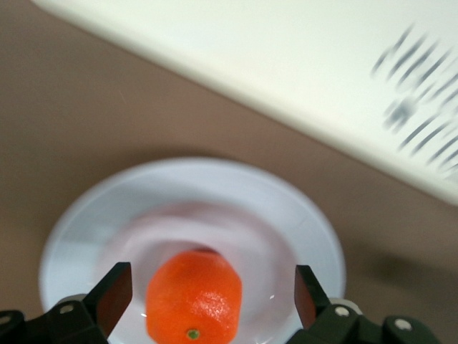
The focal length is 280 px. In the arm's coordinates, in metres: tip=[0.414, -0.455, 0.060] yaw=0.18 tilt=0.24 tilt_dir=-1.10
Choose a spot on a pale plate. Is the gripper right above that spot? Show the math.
Pale plate: pixel (300, 236)
Where the gripper would land: (212, 234)
Gap right in the picture ≈ 0.068 m
Gap up in the picture ≈ -0.002 m
Picture right, in the arm's axes = (cos(yaw), sin(yaw)) = (cos(0.18), sin(0.18)) = (0.984, 0.179)
Picture up, in the arm's axes = (-sin(yaw), cos(yaw)) = (-0.179, 0.984)
Move = gap right * picture right + gap up * picture up = 0.068 * (0.984, 0.179) + (-0.002) * (-0.179, 0.984) = (0.067, 0.010) m
Goal = tip + move = (0.414, -0.455) + (0.067, 0.010) = (0.481, -0.445) m
Distance to move = sqrt(0.067^2 + 0.010^2) = 0.068 m
Lined up (within 0.02 m)? 0.068 >= 0.02, so no
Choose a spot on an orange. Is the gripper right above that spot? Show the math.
Orange: pixel (195, 297)
Where the gripper would land: (212, 234)
Gap right in the picture ≈ -0.012 m
Gap up in the picture ≈ -0.015 m
Picture right, in the arm's axes = (cos(yaw), sin(yaw)) = (cos(0.18), sin(0.18)) = (0.984, 0.179)
Picture up, in the arm's axes = (-sin(yaw), cos(yaw)) = (-0.179, 0.984)
Move = gap right * picture right + gap up * picture up = -0.012 * (0.984, 0.179) + (-0.015) * (-0.179, 0.984) = (-0.009, -0.017) m
Goal = tip + move = (0.414, -0.455) + (-0.009, -0.017) = (0.405, -0.472) m
Distance to move = sqrt((-0.009)^2 + (-0.017)^2) = 0.019 m
Lined up (within 0.02 m)? 0.019 < 0.02, so yes
